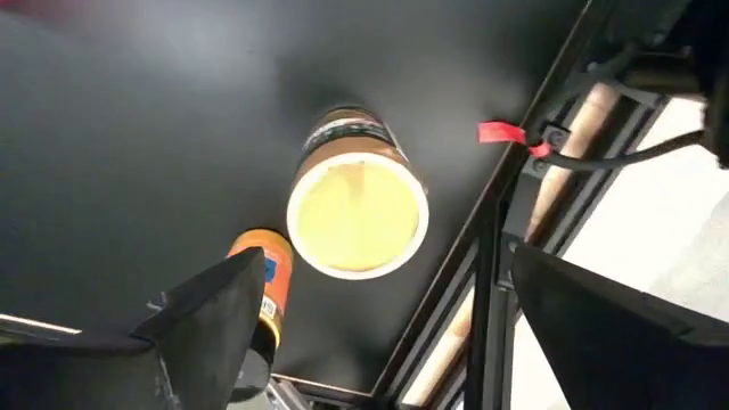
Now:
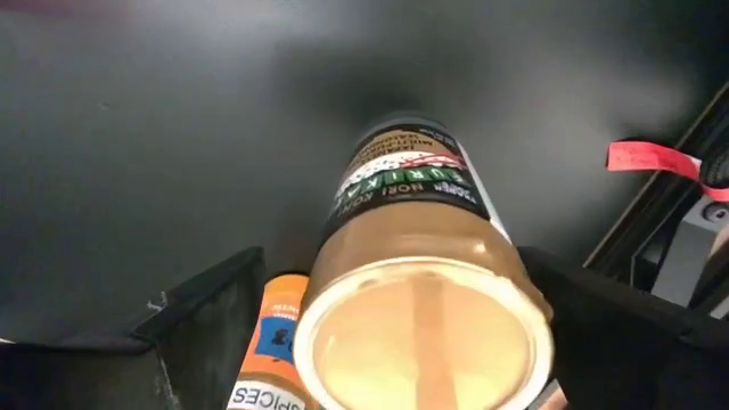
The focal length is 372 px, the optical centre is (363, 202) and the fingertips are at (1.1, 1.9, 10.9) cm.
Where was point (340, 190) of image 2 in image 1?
[306, 142]
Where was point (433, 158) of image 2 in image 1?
[365, 121]
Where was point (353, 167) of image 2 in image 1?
[314, 130]
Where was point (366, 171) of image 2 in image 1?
[323, 129]
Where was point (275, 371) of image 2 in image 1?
[269, 292]
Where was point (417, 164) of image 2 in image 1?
[355, 123]
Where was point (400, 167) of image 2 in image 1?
[344, 125]
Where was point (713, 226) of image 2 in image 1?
[538, 174]
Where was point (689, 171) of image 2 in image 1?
[522, 139]
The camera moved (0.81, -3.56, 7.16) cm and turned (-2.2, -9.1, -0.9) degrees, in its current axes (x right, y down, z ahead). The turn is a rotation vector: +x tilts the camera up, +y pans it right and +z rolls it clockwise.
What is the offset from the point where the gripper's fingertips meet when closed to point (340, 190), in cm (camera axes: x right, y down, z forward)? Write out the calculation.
Match in image 1: (306, 142)
Lens distortion: small
With the camera's turn undone = (306, 142) rotated by (2.2, 9.1, 0.9) degrees = (366, 128)
Shift in y = 128 - 190 = -62 px
Pixels from centre = 128 - 202 = -74 px
Depth = (focal length * move down - pixels from centre * move ahead) / shift = (372 * (-3.56) - (-74) * 7.16) / (-62) = (-1324.32 - (-529.84)) / (-62) = -794.48 / (-62) = 12.8 cm
Right of the camera = (x - centre x) * depth / focal length = (340 - 363) * 12.8 / 372 = -0.8 cm
Down from the camera = (y - centre y) * depth / focal length = (190 - 202) * 12.8 / 372 = -0.4 cm
Offset = (right, down, depth) - fingertips = (-0.8, -0.4, 12.8) - (1.1, 1.9, 10.9) = (-1.9, -2.3, 1.9) cm
Is that point where the fingertips would close? no
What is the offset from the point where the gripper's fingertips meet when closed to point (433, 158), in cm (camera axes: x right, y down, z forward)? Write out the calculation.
Match in image 1: (365, 121)
Lens distortion: small
With the camera's turn undone = (365, 121) rotated by (2.2, 9.1, 0.9) degrees = (426, 105)
Shift in y = 105 - 158 = -53 px
Pixels from centre = 105 - 202 = -97 px
Depth = (focal length * move down - pixels from centre * move ahead) / shift = (372 * (-3.56) - (-97) * 7.16) / (-53) = (-1324.32 - (-694.52)) / (-53) = -629.8 / (-53) = 11.9 cm
Right of the camera = (x - centre x) * depth / focal length = (433 - 363) * 11.9 / 372 = 2.2 cm
Down from the camera = (y - centre y) * depth / focal length = (158 - 202) * 11.9 / 372 = -1.4 cm
Offset = (right, down, depth) - fingertips = (2.2, -1.4, 11.9) - (1.1, 1.9, 10.9) = (1.1, -3.3, 1.0) cm
Is that point where the fingertips would close? no
